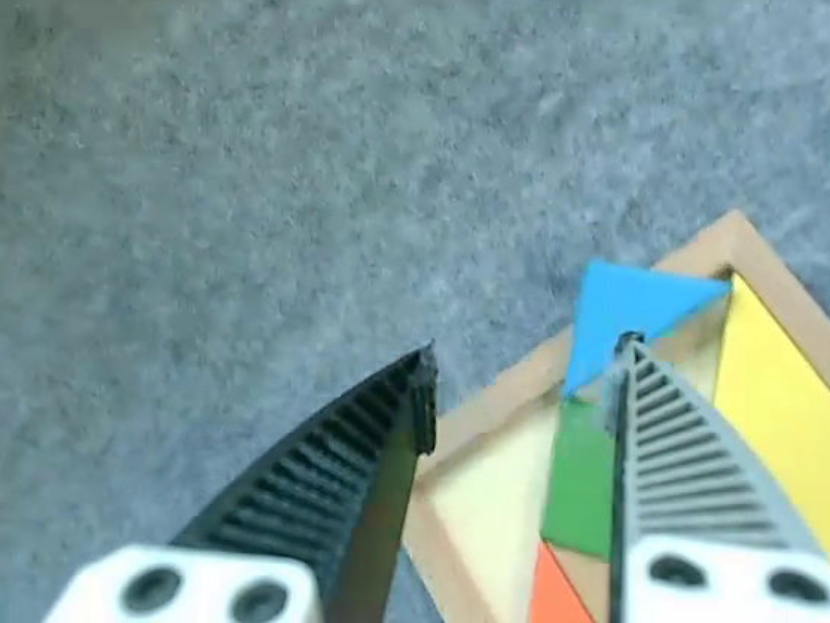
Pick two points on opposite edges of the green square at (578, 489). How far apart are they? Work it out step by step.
True size ≈ 3.6 cm
Edges: (575, 550), (583, 402)
Size in pixels = √((583 - 575)² + (550 - 402)²) = 148 px
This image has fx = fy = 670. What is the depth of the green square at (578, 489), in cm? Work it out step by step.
Distance = focal length · true size / size in pixels = 670 · 3.6 / 148 = 16.3 cm
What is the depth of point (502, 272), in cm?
18.8
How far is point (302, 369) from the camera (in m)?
0.20
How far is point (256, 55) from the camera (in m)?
0.22
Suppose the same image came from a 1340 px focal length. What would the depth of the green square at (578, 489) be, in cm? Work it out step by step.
Distance = focal length · true size / size in pixels = 1340 · 3.6 / 148 = 32.6 cm
